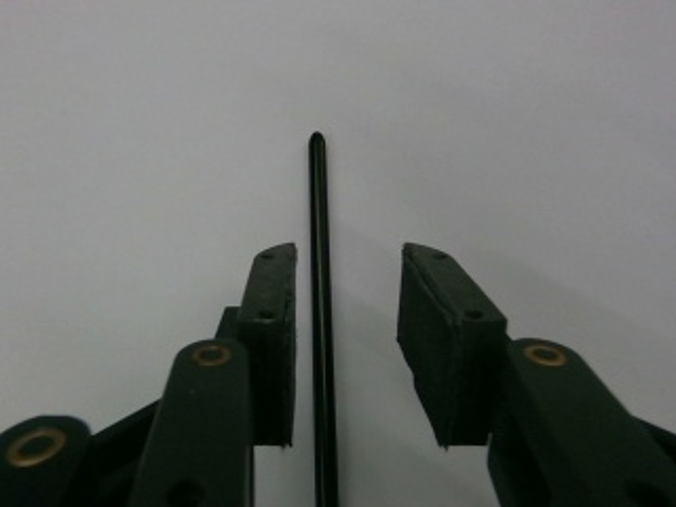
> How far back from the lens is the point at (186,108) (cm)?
15.7 cm.
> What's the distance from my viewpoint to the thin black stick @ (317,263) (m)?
0.137 m.
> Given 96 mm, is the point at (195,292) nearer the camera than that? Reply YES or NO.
NO.
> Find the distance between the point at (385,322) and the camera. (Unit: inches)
5.2 in.
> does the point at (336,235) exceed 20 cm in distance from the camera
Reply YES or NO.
NO.
